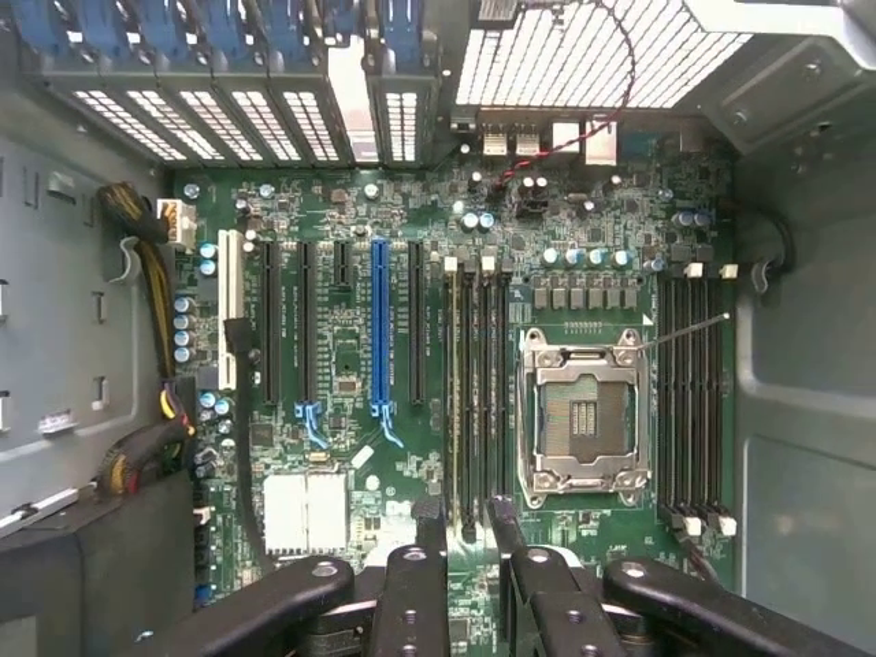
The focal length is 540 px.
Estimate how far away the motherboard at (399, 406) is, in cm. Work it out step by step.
Physical size ≈ 31.0 cm
Edges: (199, 423), (732, 378)
Size in the image = √((732 - 199)² + (423 - 378)²) = 535 px
Distance = focal length · physical size / size in the image = 540 · 31.0 / 535 = 31.3 cm
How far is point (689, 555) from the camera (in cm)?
29.7
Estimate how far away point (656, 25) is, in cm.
19.5
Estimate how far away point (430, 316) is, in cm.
30.9
